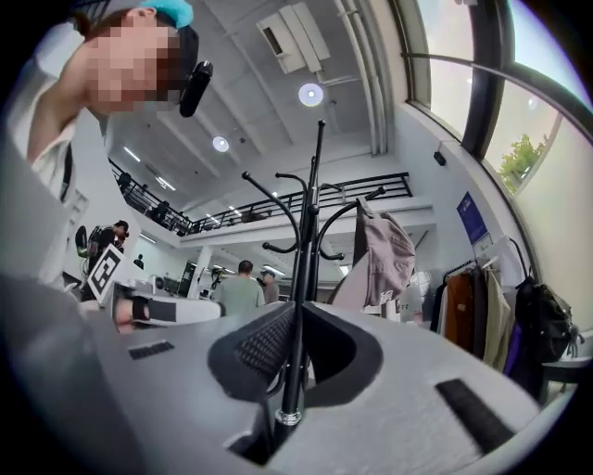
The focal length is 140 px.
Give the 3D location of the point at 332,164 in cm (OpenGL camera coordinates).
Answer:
(90.1, 183.8, -352.2)

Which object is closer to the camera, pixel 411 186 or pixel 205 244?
pixel 411 186

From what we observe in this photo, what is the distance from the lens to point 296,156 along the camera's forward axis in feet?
13.83

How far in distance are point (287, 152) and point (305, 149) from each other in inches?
26.57

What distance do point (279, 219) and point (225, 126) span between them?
13.611 feet

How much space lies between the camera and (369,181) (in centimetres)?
267.1

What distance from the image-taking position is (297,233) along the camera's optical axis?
342 millimetres

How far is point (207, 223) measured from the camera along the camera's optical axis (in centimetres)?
512.5

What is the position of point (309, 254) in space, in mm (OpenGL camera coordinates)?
(26, -50, -321)

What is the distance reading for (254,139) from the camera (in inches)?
165.86

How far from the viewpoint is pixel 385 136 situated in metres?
2.60

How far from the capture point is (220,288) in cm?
156.9

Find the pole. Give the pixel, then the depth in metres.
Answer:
[303, 279], 0.294 metres

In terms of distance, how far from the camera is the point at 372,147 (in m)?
2.98

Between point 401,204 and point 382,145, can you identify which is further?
point 382,145

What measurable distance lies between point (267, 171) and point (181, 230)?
4.68 metres

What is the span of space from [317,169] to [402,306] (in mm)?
2921

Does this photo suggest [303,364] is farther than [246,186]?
No
